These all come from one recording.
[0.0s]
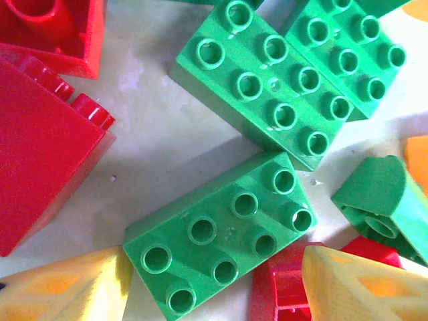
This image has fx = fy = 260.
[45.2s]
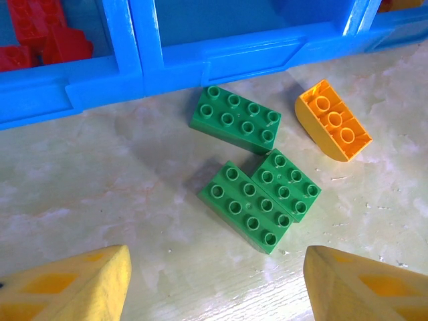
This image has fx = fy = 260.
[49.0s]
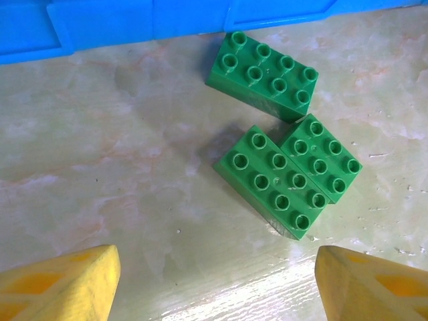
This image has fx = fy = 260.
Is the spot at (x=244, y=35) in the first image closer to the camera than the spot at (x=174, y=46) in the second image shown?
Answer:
yes
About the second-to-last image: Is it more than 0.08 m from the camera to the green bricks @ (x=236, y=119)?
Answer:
yes
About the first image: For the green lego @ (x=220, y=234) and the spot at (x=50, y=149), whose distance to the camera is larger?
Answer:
green lego @ (x=220, y=234)
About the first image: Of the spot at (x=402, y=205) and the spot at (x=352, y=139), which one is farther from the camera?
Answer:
spot at (x=352, y=139)
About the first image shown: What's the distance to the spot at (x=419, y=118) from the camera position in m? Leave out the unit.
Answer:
0.135
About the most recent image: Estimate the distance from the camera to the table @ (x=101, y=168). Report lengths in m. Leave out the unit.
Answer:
0.148
